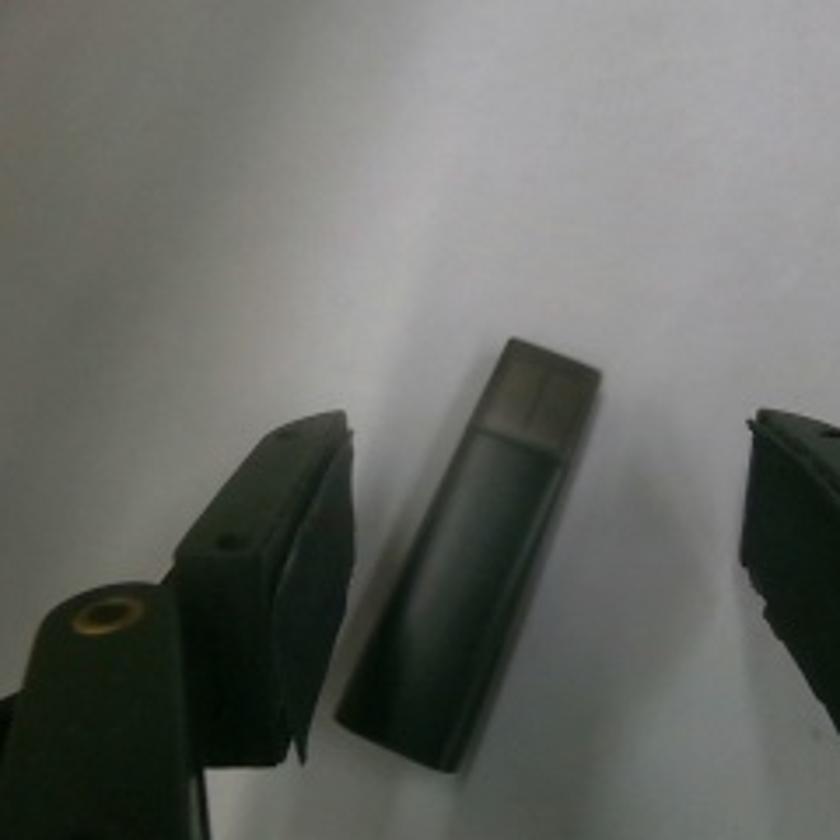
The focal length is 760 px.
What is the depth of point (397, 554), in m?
0.117
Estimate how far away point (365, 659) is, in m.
0.105
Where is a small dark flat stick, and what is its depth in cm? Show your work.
Position in the image: (470, 565)
Opposite edges: (394, 752), (575, 361)
Size in pixels = √((575 − 394)² + (752 − 361)²) = 431 px
Real size ≈ 6.2 cm
Depth = focal length × real size ÷ size in pixels = 760 × 6.2 ÷ 431 = 10.9 cm
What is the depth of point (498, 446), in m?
0.113
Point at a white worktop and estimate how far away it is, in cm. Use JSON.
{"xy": [789, 211], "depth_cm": 13.4}
